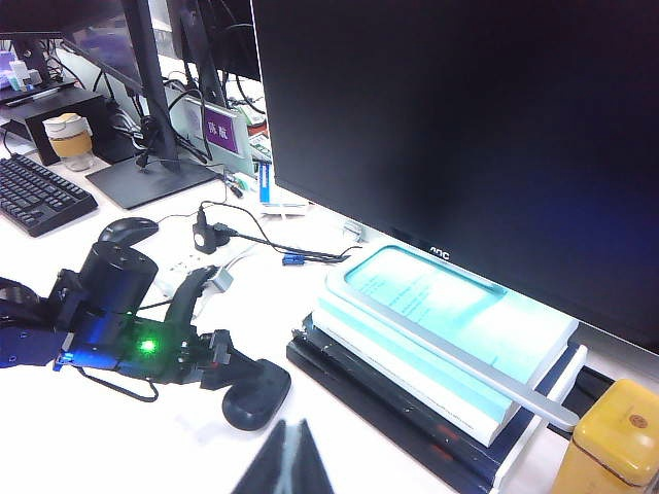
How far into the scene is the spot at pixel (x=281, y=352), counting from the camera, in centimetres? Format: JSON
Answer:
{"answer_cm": 64.6}
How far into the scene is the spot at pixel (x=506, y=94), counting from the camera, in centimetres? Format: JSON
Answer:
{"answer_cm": 35.9}
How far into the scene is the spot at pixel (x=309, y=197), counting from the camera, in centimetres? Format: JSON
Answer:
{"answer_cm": 60.8}
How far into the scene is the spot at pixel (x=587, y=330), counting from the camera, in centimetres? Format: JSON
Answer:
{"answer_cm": 65.6}
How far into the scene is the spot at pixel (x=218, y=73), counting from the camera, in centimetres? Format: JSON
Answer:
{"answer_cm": 108.2}
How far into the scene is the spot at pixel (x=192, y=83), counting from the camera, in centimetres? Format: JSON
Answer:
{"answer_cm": 106.8}
